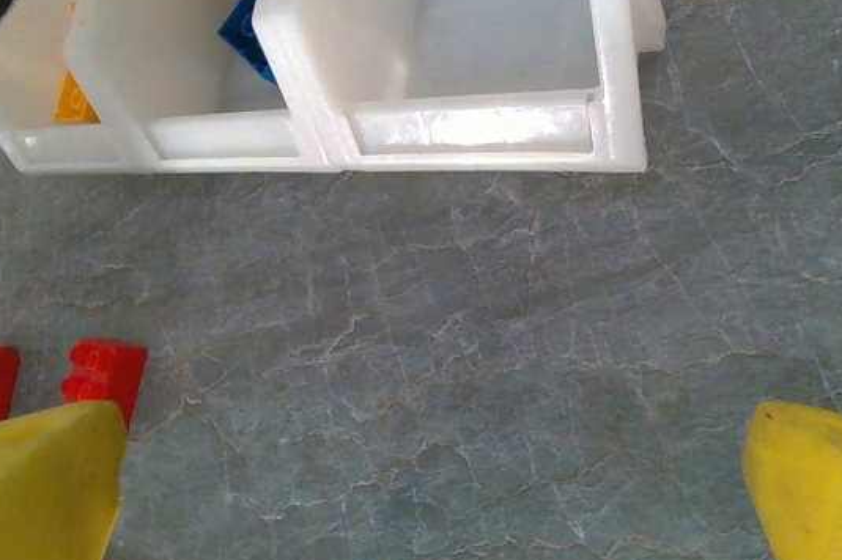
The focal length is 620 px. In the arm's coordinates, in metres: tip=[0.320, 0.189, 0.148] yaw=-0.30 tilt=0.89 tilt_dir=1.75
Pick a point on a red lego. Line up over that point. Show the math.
Red lego: pixel (107, 367)
Where the gripper would land: (635, 412)
Gap right in the image ≈ -0.249 m
Gap up in the image ≈ 0.018 m
Image right, in the arm's axes = (cos(yaw), sin(yaw)) = (cos(-0.30), sin(-0.30)) = (0.955, -0.296)
Image up, in the arm's axes = (-sin(yaw), cos(yaw)) = (0.296, 0.955)
Move = gap right * image right + gap up * image up = -0.249 * (0.955, -0.296) + 0.018 * (0.296, 0.955) = (-0.232, 0.091) m
Target = tip + move = (0.320, 0.189) + (-0.232, 0.091) = (0.088, 0.280) m
Length of the move = sqrt((-0.232)^2 + 0.091^2) = 0.249 m
Lined up before moving (within 0.02 m)? 0.249 >= 0.02, so no
